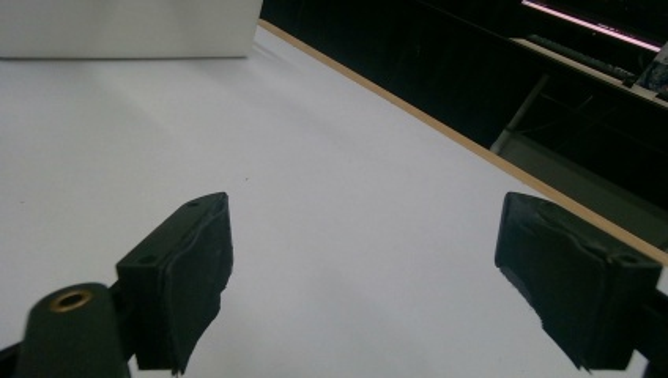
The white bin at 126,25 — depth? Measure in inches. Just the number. 12.5
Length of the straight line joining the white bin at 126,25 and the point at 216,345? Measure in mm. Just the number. 311
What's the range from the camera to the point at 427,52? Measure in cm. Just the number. 155.4
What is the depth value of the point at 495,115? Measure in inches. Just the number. 66.5
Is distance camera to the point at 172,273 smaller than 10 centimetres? Yes
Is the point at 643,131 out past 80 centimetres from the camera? Yes
